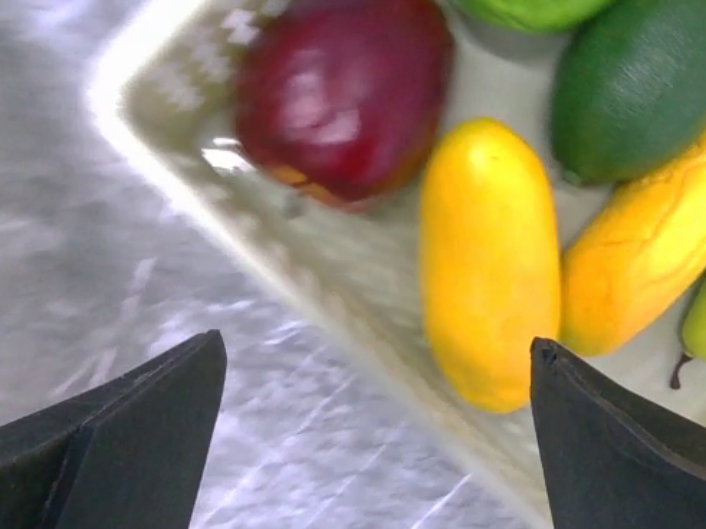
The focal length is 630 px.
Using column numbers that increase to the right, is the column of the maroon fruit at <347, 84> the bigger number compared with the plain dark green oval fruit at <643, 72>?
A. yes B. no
B.
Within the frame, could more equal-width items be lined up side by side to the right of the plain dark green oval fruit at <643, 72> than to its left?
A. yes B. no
B.
